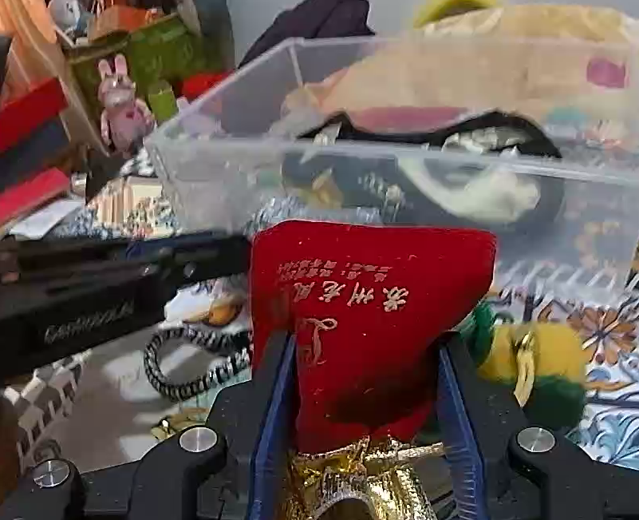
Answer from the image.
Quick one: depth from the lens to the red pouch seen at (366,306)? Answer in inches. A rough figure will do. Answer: Approximately 4 inches.
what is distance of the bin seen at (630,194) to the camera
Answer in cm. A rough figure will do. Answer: It's 15 centimetres away.
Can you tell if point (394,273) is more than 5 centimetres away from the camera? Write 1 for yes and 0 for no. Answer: 1
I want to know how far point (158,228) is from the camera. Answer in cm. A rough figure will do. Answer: Point (158,228) sits about 34 centimetres away.
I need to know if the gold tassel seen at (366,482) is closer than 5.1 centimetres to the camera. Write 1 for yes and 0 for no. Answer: 0
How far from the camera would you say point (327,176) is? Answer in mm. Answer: Roughly 218 millimetres.
